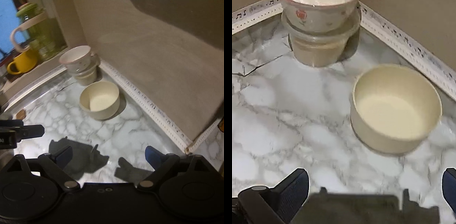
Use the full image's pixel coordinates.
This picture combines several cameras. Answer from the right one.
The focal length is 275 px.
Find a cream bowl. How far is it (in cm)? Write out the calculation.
Location: (395, 109)
Opposite edges: (363, 143), (420, 74)
Size in the image = sqrt((420 - 363)^2 + (143 - 74)^2) = 89 px
True size ≈ 11.8 cm
Depth = focal length * true size / size in the image = 275 * 11.8 / 89 = 36.5 cm
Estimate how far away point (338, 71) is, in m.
0.413
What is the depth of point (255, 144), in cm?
31.2
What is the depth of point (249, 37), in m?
0.379
